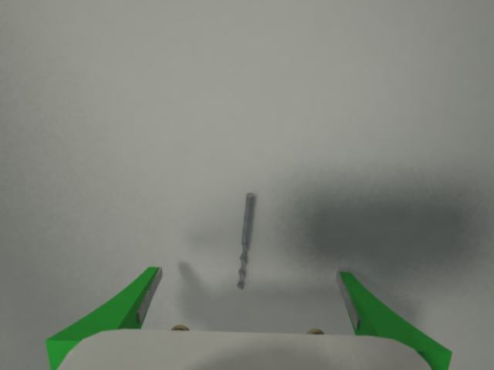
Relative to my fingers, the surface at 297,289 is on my right.
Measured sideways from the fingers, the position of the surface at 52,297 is 121mm to the left.
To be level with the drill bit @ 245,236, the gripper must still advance 12mm.
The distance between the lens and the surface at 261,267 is 165mm.
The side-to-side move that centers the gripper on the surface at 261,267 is 6mm to the right.
